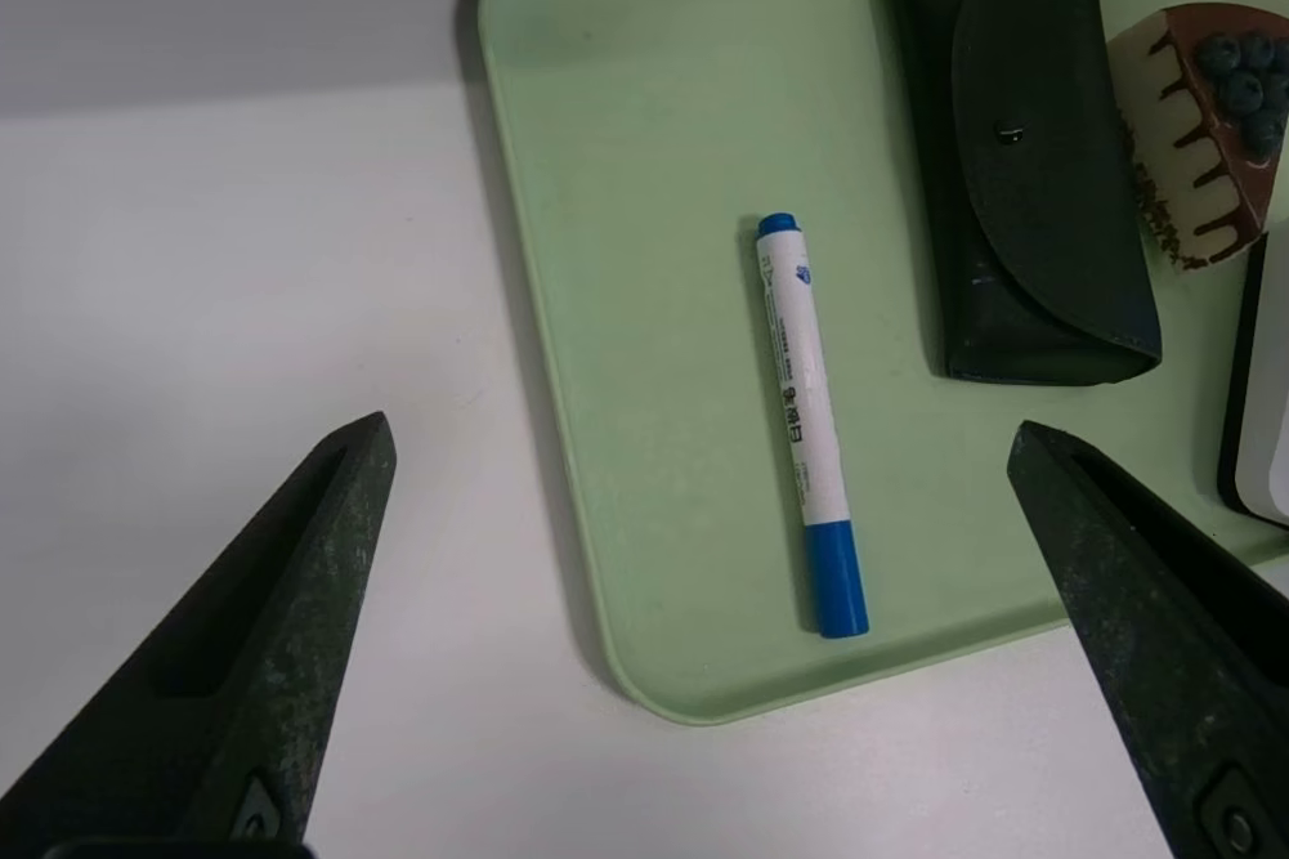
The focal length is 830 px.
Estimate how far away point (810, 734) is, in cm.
28.1
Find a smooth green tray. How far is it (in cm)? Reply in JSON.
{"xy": [702, 113], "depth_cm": 29.7}
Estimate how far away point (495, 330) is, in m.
0.273
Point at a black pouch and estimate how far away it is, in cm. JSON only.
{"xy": [1023, 146], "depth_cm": 28.7}
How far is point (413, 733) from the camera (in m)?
0.252
